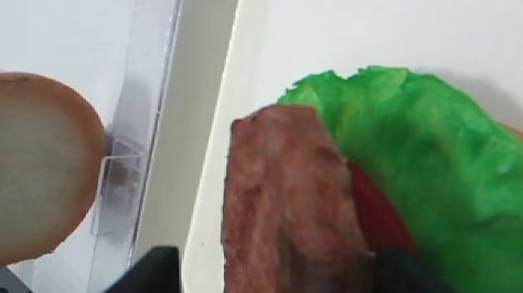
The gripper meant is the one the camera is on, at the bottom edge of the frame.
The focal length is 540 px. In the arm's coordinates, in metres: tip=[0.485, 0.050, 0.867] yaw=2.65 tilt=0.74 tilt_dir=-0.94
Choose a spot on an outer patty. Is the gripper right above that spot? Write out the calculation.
Outer patty: at (298, 257)
Where the gripper would land: (424, 230)
Gap right in the picture ≈ 0.010 m (as if seen from straight overhead; perspective puts the point's pixel left of the landing spot)
Gap up in the picture ≈ 0.007 m (as if seen from straight overhead; perspective puts the point's pixel below the landing spot)
Picture right, in the arm's axes = (cos(yaw), sin(yaw)) = (cos(2.65), sin(2.65)) = (-0.882, 0.472)
Picture up, in the arm's axes = (-sin(yaw), cos(yaw)) = (-0.472, -0.882)
Move = gap right · picture right + gap up · picture up = 0.010 · (-0.882, 0.472) + 0.007 · (-0.472, -0.882) = (-0.012, -0.001) m
New position = tip + move = (0.485, 0.050) + (-0.012, -0.001) = (0.473, 0.049) m
Length of the move = √((-0.012)² + (-0.001)²) = 0.012 m
Lined up (within 0.02 m)? 0.012 < 0.02, so yes
